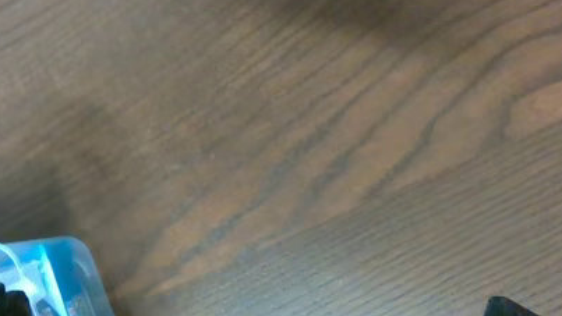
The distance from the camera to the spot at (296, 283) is 25.3 centimetres.
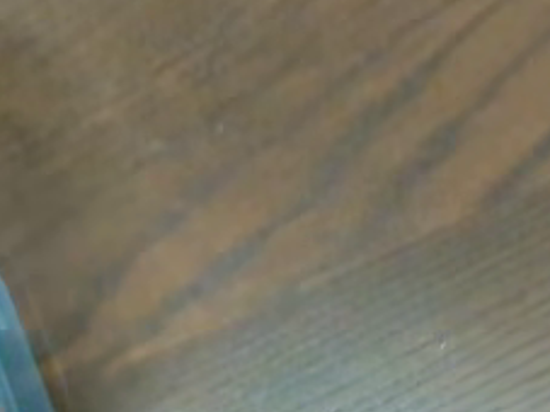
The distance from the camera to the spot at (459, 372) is 25.0 centimetres.
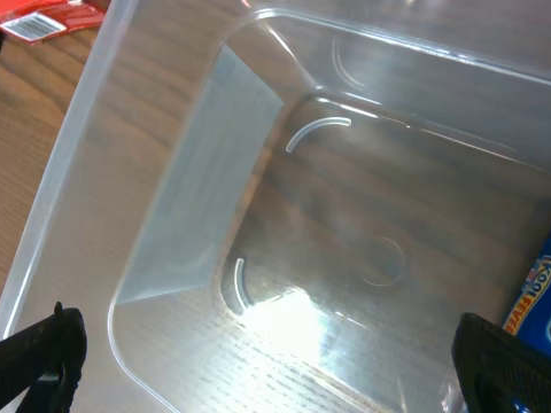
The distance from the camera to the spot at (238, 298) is 17.5 centimetres.
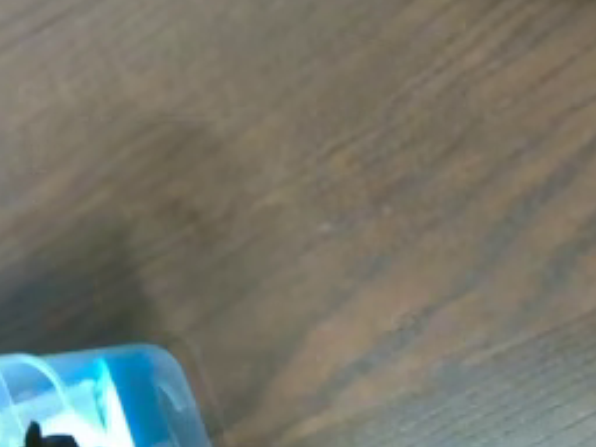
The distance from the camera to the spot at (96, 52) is 32.1 centimetres.
